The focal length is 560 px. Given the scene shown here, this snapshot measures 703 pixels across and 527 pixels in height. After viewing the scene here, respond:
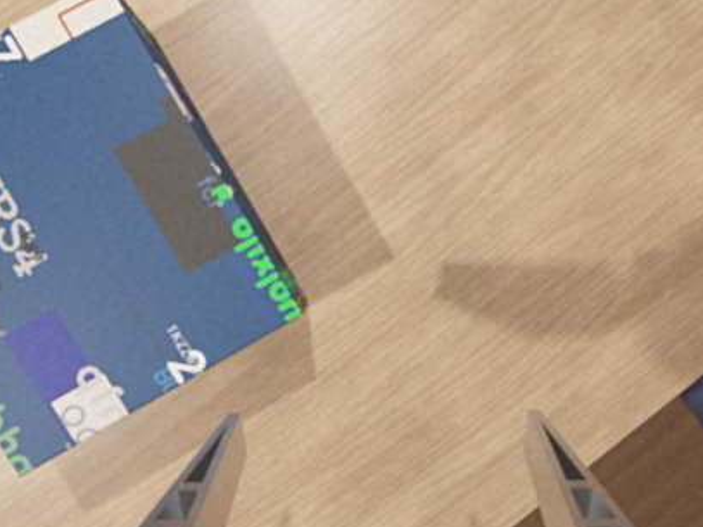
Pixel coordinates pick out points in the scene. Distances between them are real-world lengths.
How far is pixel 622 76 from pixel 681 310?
0.126 m

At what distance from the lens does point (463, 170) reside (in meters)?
0.282

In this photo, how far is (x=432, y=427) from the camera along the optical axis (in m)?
0.286

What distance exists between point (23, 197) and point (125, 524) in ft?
0.547

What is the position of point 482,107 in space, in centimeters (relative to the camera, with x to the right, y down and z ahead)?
(6.7, -7.8, 28.1)

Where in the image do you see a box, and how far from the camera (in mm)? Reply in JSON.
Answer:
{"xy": [61, 223], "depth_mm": 210}

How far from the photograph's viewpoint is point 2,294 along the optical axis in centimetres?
21.0

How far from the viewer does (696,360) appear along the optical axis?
0.958ft

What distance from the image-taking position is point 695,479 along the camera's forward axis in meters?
0.296

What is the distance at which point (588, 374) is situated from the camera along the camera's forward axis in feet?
0.949

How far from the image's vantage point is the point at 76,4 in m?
0.208

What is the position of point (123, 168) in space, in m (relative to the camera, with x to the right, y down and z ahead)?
(-0.084, -0.035, 0.211)

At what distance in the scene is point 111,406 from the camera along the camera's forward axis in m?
0.213
